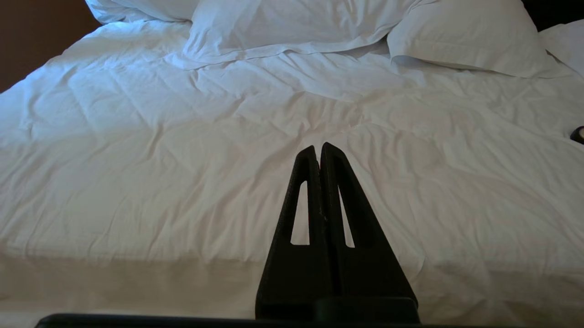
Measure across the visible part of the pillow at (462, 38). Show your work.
Physical span: about 41.7 cm
Endpoints: (387, 38), (539, 38)
Apparent span = 539 - 387 = 152 px
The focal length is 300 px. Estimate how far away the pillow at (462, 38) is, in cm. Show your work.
Distance from the camera = focal length * physical span / apparent span = 300 * 41.7 / 152 = 82.3 cm
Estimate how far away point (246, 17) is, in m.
0.894
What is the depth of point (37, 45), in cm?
181.0
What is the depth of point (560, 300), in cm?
44.8
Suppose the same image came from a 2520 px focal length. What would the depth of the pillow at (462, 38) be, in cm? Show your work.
Distance from the camera = focal length * physical span / apparent span = 2520 * 41.7 / 152 = 691.3 cm
